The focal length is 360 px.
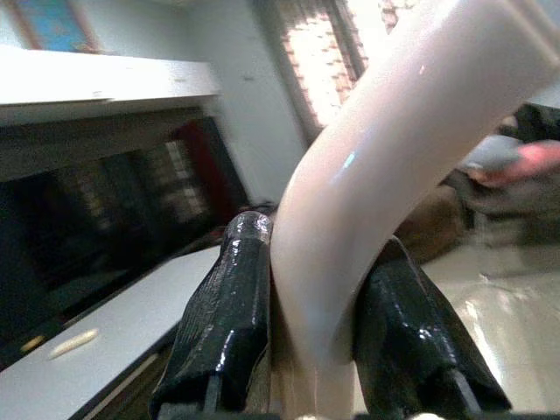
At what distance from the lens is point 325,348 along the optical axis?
70mm

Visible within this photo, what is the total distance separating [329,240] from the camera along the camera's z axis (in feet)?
0.21

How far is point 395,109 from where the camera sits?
0.06 meters

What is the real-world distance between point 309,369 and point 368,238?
3.1cm

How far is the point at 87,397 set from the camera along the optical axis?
67.6 cm

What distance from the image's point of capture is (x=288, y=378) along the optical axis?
0.07m

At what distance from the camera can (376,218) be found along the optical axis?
0.06 metres

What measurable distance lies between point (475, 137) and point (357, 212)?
0.99 inches

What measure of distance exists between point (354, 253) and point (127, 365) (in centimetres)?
82.5

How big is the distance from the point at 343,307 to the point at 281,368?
0.02m

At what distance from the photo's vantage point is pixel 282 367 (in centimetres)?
7.4

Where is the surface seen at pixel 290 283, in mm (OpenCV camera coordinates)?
(2, 15, 68)

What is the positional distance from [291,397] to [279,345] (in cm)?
1.3

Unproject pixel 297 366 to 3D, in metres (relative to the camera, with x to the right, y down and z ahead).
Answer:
(0.003, 0.033, 0.073)

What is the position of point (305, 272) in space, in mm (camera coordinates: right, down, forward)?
(5, 13, 66)

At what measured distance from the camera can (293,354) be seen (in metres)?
0.07

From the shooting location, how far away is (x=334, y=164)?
0.06 meters

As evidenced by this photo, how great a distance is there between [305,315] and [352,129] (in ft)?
0.12
